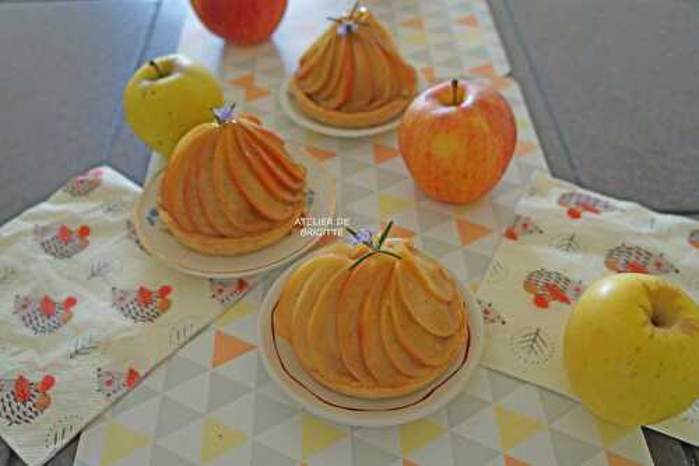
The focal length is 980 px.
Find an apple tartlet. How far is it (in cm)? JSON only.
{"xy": [372, 319], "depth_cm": 52.2}
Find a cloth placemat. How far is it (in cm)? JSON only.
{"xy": [285, 433], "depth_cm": 53.4}
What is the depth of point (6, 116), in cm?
77.3
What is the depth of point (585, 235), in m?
0.627
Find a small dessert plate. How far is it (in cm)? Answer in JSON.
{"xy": [350, 405], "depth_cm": 52.4}
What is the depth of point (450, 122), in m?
0.621
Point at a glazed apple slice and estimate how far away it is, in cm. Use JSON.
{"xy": [354, 312], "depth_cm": 52.4}
